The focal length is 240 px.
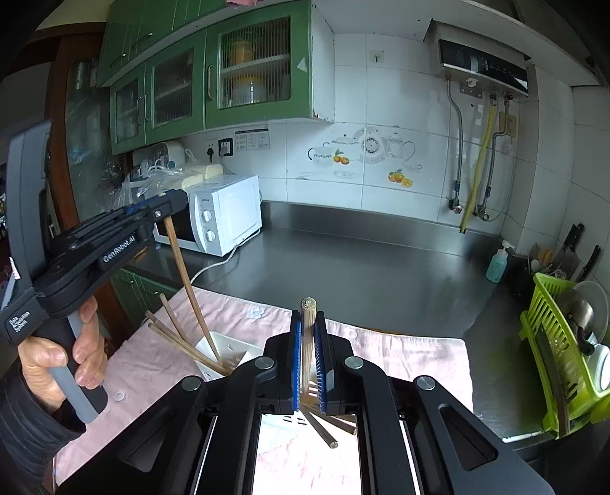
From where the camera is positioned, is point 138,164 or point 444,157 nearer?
point 444,157

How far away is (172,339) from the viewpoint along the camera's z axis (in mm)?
243

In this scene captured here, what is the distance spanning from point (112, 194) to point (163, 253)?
548mm

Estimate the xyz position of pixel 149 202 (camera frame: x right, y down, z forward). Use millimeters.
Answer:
(-118, -43, 147)

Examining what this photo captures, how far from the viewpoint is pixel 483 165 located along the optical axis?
0.655 meters

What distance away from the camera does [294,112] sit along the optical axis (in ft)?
1.809

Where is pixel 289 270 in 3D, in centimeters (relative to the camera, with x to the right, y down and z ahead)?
(-4.9, 3.8, 77.3)

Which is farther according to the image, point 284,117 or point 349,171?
point 349,171

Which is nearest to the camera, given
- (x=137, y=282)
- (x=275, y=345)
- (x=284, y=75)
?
(x=275, y=345)

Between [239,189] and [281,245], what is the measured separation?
27.6 centimetres

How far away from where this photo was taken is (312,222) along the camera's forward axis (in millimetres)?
1034

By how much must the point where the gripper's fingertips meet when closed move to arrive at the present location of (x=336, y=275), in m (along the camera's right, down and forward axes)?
(0.102, 0.016, 0.619)

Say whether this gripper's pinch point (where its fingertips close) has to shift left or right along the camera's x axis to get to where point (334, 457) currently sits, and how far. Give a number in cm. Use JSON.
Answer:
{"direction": "right", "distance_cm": 4.7}

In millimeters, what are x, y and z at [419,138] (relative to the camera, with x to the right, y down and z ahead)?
(441, -461, 731)

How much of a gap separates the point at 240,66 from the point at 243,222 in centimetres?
59.9

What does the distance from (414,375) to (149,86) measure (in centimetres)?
130.4

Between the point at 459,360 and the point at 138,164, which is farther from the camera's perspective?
the point at 138,164

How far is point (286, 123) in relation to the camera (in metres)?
0.866

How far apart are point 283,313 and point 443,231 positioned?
2.415 feet

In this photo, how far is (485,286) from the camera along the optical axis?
0.668 meters

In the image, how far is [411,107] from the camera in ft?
2.225

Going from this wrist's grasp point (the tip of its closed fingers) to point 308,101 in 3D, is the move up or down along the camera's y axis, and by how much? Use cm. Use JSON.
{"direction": "up", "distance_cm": 45.8}

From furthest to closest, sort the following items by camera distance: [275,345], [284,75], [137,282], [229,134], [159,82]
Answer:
[229,134]
[137,282]
[159,82]
[284,75]
[275,345]

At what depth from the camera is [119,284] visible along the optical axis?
3.109ft

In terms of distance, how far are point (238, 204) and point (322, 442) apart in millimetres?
803

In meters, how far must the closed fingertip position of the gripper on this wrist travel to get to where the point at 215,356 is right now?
0.257

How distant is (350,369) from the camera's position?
71mm
